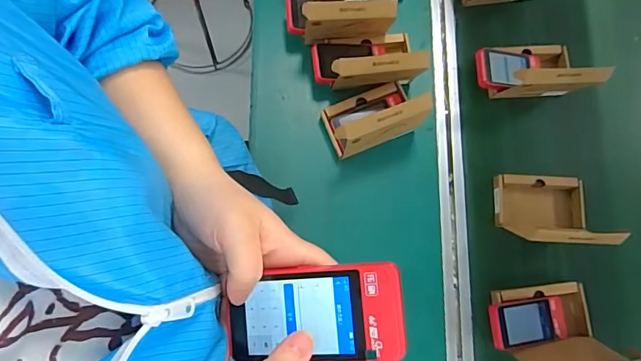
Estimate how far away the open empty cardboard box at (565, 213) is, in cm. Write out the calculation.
Edges: (496, 225), (630, 232)
True size ≈ 20.0 cm
Size in pixels = sqrt((630 - 496)^2 + (232 - 225)^2) = 134 px
Focal length ≈ 450 px
Distance from the camera = focal length * true size / size in pixels = 450 * 20.0 / 134 = 67.2 cm
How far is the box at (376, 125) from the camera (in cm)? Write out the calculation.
Edges: (328, 135), (431, 93)
True size ≈ 16.4 cm
Size in pixels = sqrt((431 - 328)^2 + (135 - 93)^2) = 111 px
Distance from the camera = focal length * true size / size in pixels = 450 * 16.4 / 111 = 66.5 cm
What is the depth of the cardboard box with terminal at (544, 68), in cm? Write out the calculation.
Edges: (476, 73), (614, 67)
True size ≈ 21.5 cm
Size in pixels = sqrt((614 - 476)^2 + (73 - 67)^2) = 138 px
Distance from the camera = focal length * true size / size in pixels = 450 * 21.5 / 138 = 70.1 cm
